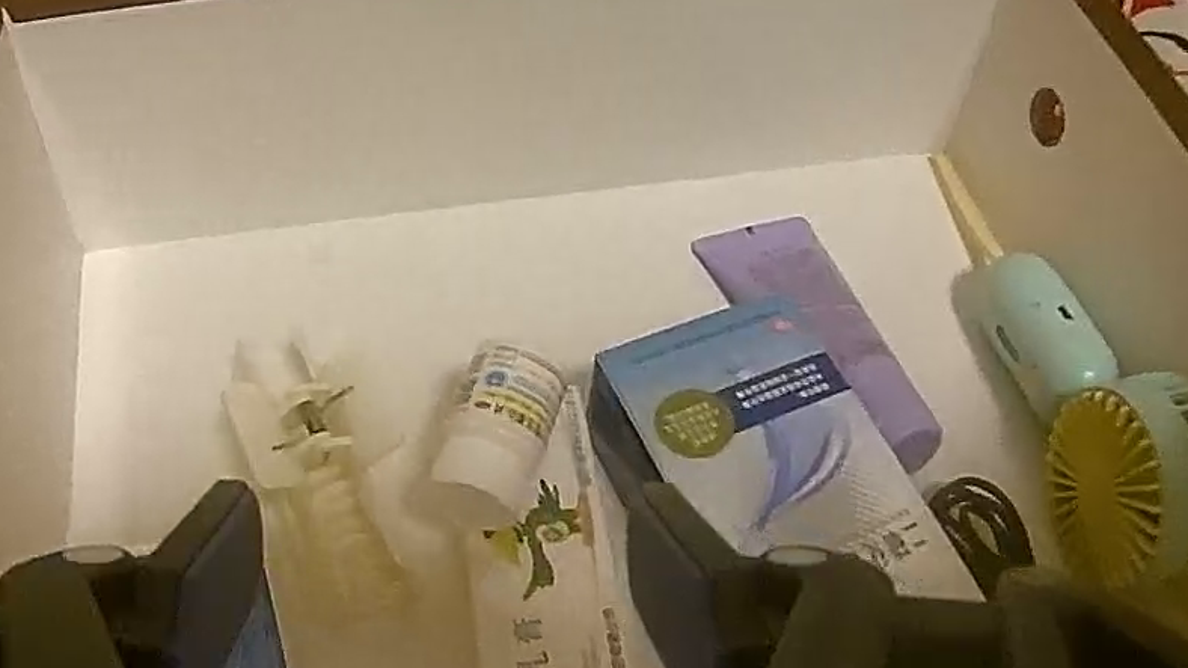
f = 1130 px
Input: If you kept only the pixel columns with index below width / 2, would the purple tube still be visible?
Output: no
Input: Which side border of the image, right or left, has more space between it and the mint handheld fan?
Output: left
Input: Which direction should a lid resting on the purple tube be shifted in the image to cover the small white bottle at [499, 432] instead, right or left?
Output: left
